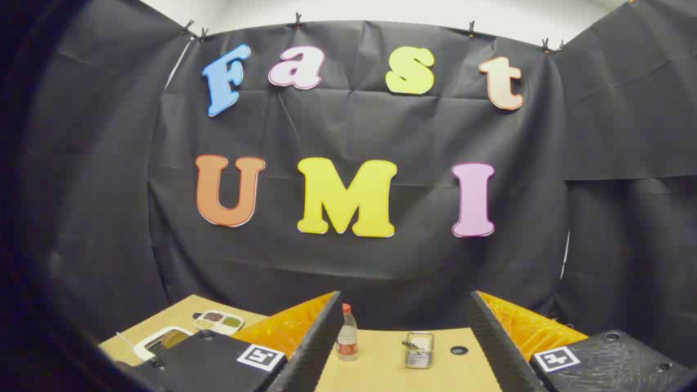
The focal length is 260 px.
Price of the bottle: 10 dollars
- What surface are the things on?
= A light wooden table.
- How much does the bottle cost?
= 10 dollars.
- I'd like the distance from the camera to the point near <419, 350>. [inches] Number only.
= 22.8
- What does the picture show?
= A gripper's two orange-and-black fingers face a wooden table with a bottle and a small metallic item, in front of a black curtain with colourful letters reading "Fast UMI".
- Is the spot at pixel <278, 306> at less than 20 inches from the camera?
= No.
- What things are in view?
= Colourful letters, a black curtain, a bottle with a red cap, a small metallic basket-like item, white-rimmed items on the left, and two gripper fingers.
